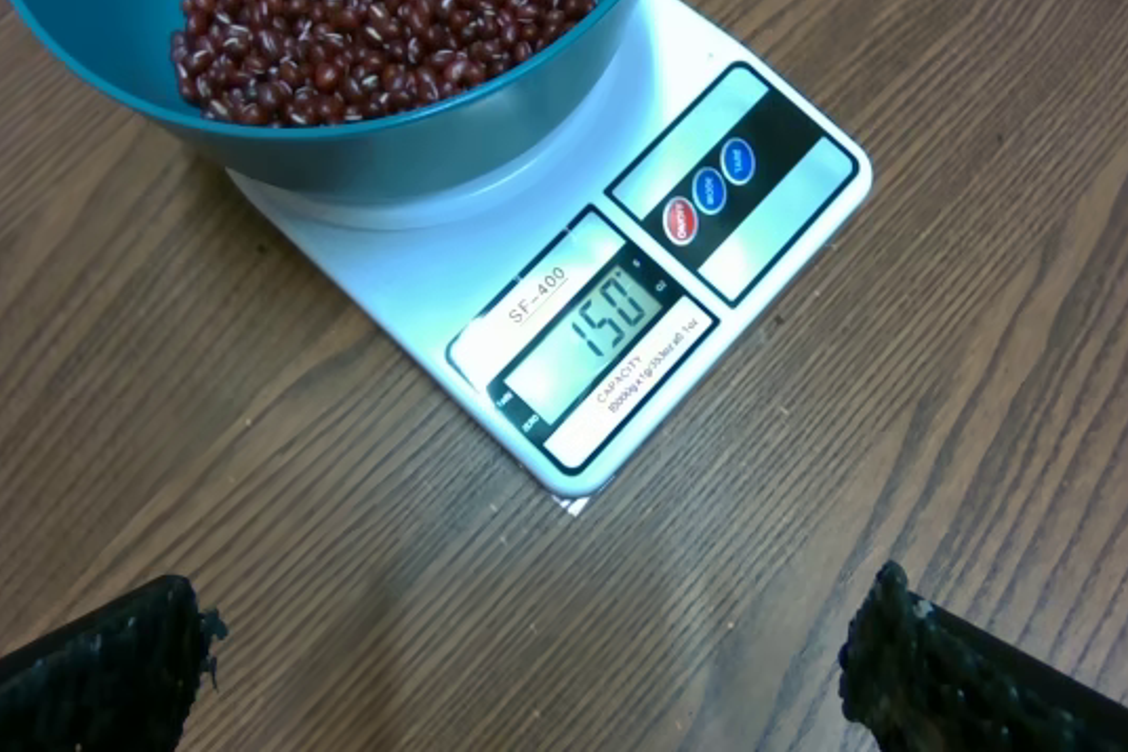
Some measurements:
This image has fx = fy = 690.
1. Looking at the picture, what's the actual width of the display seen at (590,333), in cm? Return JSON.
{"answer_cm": 2.1}
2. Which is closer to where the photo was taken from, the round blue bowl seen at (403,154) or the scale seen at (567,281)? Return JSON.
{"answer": "round blue bowl"}
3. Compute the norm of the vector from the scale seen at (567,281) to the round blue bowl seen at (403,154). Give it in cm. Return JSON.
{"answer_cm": 7.5}
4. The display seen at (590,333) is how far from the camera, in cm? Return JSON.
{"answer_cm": 21.2}
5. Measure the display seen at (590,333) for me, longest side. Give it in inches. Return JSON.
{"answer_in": 2.0}
